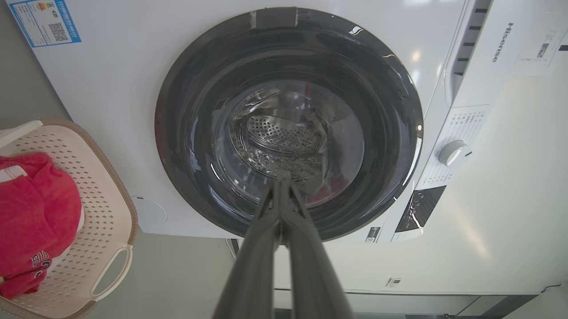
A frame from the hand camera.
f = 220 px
(1) which is nearer, the laundry basket at pixel (102, 212) or the spot at pixel (434, 77)
Solution: the spot at pixel (434, 77)
(2) Where along the depth axis is the spot at pixel (336, 117), counting from the camera?
Solution: roughly 0.429 m
(3) how far away is the spot at pixel (87, 244) from the laundry basket at pixel (102, 212)
Solution: roughly 0.074 m
(4) What's the camera depth reading for the spot at pixel (374, 227)?
Solution: roughly 0.609 m
(5) how far is the spot at pixel (336, 117) from the spot at pixel (42, 141) in real life
Solution: roughly 0.559 m
(6) Looking at this photo, would you say the spot at pixel (87, 244) is nearer to the camera than the spot at pixel (195, 91)?
Solution: no
